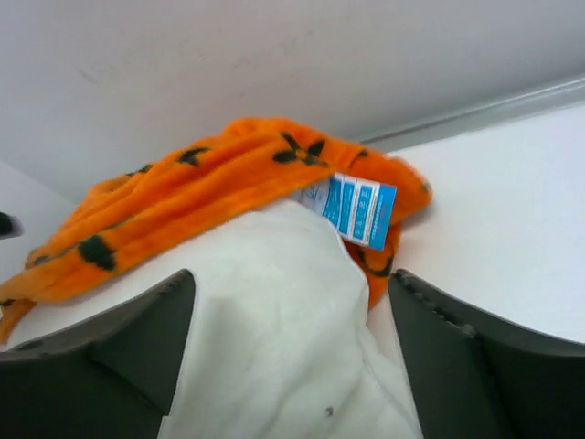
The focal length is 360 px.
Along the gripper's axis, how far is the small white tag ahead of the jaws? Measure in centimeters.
Approximately 8.0 cm.
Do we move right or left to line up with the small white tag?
Right.
